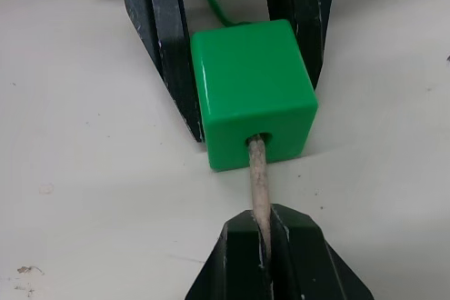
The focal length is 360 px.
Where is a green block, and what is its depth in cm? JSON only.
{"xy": [255, 90], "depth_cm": 9.0}
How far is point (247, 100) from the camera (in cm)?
8.9
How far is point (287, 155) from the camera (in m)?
0.108
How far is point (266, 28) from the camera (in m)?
0.096
